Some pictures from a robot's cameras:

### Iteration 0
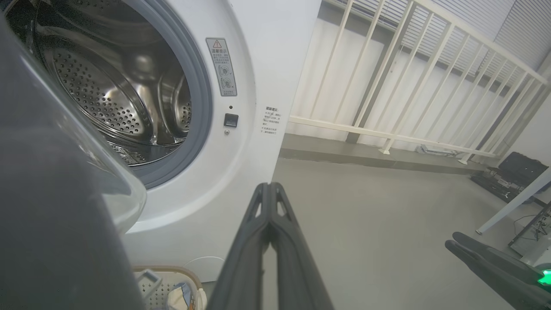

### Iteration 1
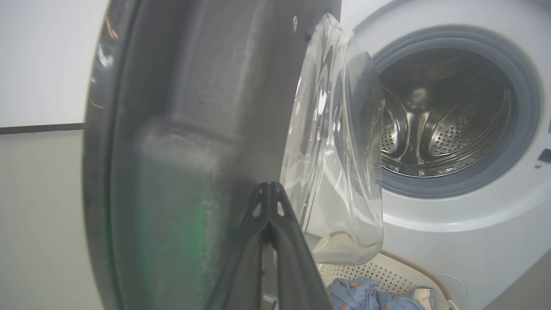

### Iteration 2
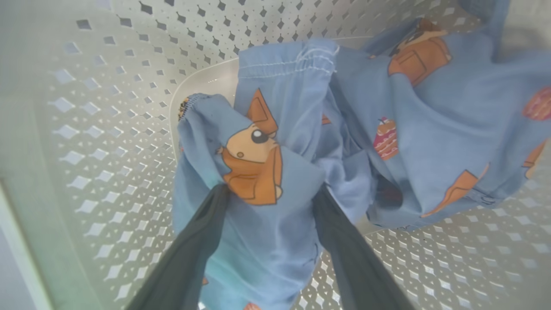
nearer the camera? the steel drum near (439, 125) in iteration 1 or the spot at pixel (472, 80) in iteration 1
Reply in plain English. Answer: Comparing how far the steel drum near (439, 125) in iteration 1 and the spot at pixel (472, 80) in iteration 1 are from the camera, the nearer is the spot at pixel (472, 80) in iteration 1.
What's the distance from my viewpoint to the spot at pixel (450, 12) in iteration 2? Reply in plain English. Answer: Measured from the camera, the spot at pixel (450, 12) in iteration 2 is 11 cm away.
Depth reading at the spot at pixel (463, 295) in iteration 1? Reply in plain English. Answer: The z-distance from the camera to the spot at pixel (463, 295) in iteration 1 is 50 cm.
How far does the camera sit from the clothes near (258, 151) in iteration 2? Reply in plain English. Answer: The clothes near (258, 151) in iteration 2 is at a depth of 10 cm.
